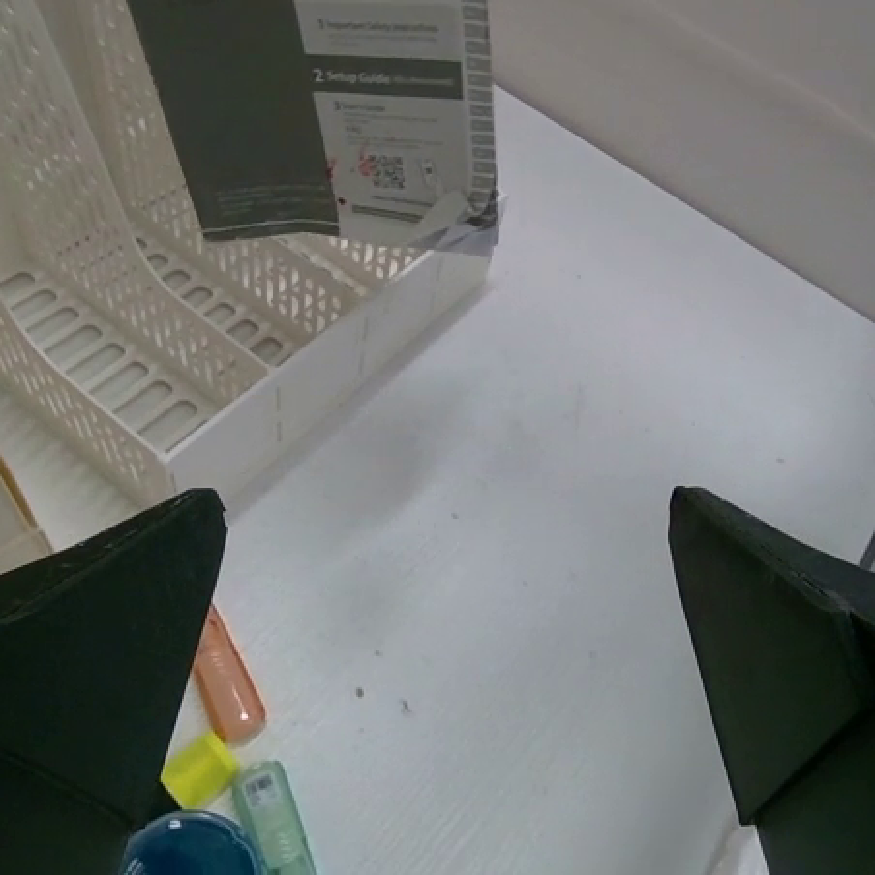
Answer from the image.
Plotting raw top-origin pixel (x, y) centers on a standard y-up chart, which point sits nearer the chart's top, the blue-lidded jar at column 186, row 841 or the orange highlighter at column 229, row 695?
the blue-lidded jar

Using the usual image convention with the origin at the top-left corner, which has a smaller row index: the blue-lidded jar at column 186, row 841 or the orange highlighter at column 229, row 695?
the orange highlighter

